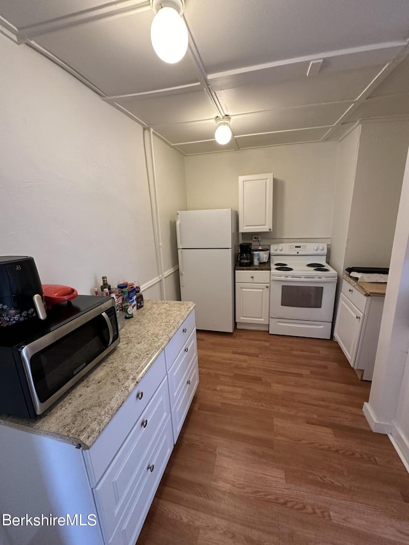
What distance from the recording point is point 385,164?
83.3 inches

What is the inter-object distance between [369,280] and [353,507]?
62.5 inches

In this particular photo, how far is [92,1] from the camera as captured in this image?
0.86 m

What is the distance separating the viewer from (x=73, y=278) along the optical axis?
1.31 metres

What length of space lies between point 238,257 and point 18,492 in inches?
102

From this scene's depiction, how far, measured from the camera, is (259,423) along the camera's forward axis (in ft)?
5.23

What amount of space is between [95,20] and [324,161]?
2.63m

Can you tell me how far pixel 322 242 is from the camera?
9.48ft

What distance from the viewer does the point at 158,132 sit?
2166 mm

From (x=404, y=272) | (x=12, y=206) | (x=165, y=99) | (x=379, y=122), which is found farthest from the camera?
(x=379, y=122)

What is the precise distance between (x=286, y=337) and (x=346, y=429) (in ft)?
3.95

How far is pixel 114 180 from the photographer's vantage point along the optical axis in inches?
64.7

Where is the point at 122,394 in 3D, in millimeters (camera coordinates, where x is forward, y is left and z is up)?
(826, 312, -464)

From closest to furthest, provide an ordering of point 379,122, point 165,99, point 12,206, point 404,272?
1. point 12,206
2. point 404,272
3. point 165,99
4. point 379,122

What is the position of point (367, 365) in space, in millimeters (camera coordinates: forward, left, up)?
(1938, -1452, -827)

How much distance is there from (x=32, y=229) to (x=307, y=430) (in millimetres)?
2103

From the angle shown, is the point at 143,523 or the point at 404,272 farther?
the point at 404,272

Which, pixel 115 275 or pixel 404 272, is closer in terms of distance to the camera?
pixel 404 272

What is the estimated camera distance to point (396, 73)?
1340mm

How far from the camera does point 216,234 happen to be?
251 centimetres

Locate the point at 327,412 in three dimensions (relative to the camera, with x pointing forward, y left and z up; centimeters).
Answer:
(166, -94, -107)

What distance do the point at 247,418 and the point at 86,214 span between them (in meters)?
1.84

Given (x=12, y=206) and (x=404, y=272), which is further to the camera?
(x=404, y=272)
